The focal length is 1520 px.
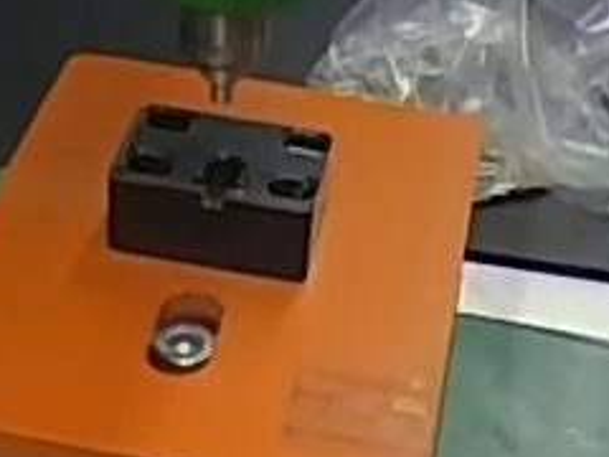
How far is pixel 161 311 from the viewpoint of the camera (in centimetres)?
39.4

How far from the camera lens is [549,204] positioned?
1.628 ft

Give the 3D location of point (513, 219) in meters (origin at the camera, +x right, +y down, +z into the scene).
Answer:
(0.067, -0.003, 0.491)

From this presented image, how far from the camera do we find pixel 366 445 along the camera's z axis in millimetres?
360

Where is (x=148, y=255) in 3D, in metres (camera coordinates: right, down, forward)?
(-0.042, 0.007, 0.404)

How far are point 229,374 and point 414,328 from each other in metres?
0.049

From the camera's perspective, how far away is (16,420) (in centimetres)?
35.6

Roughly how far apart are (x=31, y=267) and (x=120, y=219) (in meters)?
0.027

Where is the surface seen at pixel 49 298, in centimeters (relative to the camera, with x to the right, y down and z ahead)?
(-6.6, 1.8, 38.9)

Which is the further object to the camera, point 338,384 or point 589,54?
point 589,54

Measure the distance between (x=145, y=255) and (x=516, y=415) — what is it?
4.57 inches

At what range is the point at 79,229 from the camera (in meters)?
0.409

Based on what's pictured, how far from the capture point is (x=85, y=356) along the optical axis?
37.8 centimetres

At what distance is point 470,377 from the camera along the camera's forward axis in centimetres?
44.4

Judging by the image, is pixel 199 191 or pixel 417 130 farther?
pixel 417 130

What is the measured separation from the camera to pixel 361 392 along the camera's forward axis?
37.1 cm

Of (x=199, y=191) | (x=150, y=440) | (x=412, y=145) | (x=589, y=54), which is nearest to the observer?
(x=150, y=440)

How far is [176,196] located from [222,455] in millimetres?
73

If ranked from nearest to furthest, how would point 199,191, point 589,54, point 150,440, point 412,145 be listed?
point 150,440
point 199,191
point 412,145
point 589,54

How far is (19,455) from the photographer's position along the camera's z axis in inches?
14.15

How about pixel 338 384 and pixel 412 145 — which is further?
pixel 412 145

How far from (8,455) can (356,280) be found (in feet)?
0.337

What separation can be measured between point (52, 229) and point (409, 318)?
0.325ft
